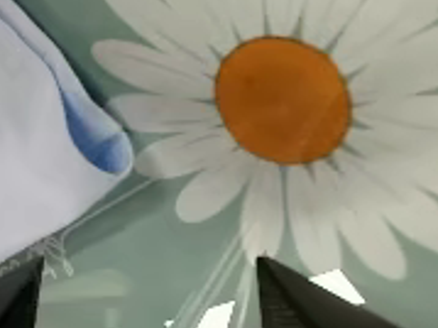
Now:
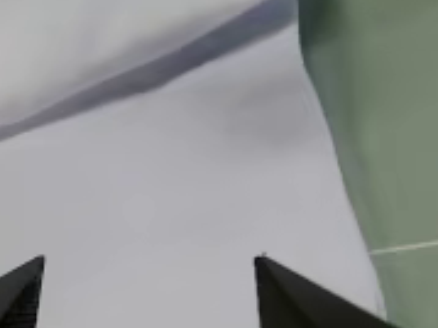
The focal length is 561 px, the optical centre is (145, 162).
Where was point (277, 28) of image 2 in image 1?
moved
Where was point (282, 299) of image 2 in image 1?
on the gripper
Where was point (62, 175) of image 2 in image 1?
out of view
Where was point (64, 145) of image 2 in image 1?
out of view
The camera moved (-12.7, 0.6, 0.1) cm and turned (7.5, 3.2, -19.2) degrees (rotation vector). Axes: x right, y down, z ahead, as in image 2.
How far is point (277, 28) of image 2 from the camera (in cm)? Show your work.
In image 1: it moved, so can't triangulate
Estimated depth ≈ 22.0 cm
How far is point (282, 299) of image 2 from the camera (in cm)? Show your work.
In image 1: it moves with the camera, so can't triangulate
Estimated depth ≈ 16.8 cm
